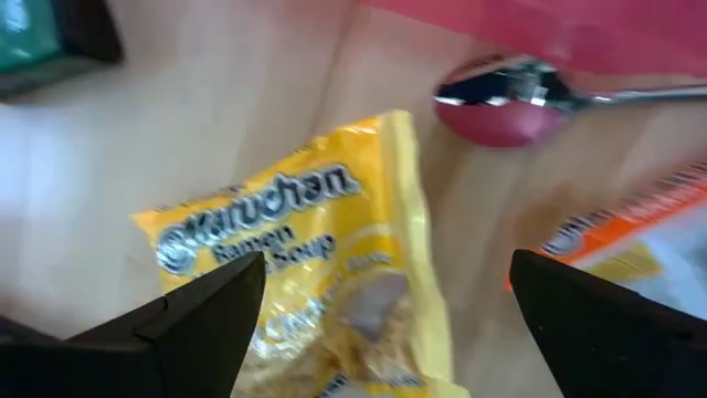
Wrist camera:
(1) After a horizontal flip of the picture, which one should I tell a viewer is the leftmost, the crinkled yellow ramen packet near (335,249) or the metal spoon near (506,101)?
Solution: the metal spoon
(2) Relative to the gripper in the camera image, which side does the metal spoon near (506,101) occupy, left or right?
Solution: right
